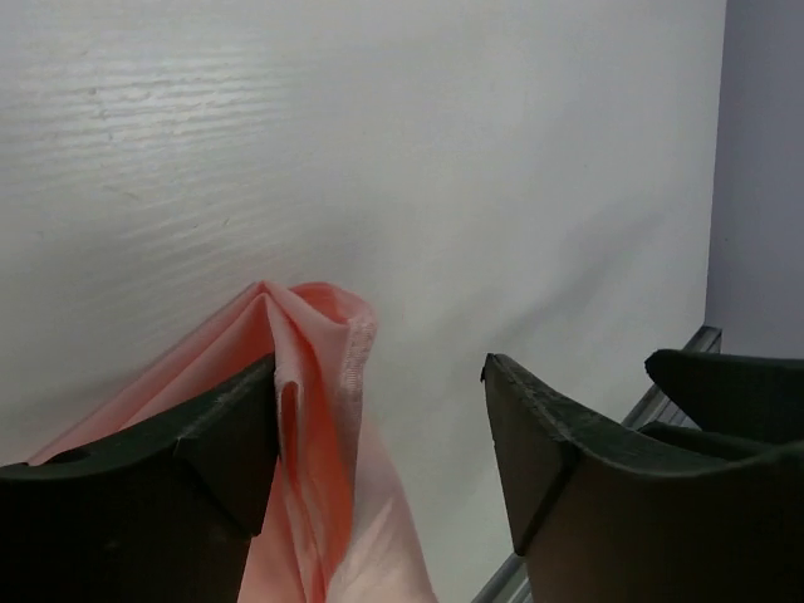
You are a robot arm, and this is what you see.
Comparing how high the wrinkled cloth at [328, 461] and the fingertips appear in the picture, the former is lower.
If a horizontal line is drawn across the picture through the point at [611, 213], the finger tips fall below it.
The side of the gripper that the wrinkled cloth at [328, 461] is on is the left.
